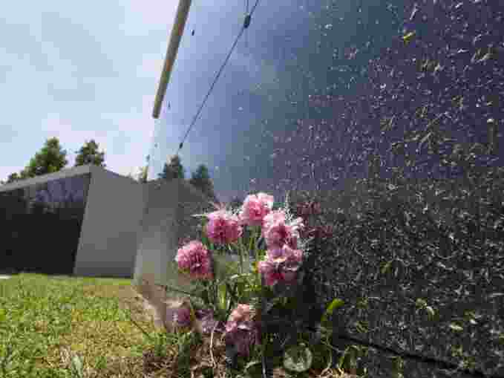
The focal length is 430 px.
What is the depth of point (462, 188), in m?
0.530
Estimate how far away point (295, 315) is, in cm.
60.7
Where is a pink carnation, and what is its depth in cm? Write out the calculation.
Position in the image: (242, 329)
Endpoints: (242, 304), (242, 354)
Apparent size = 354 - 304 = 50 px
Physical size ≈ 7.0 cm
Distance = focal length × physical size / apparent size = 430 × 7.0 / 50 = 60.2 cm
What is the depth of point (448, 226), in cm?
53.4
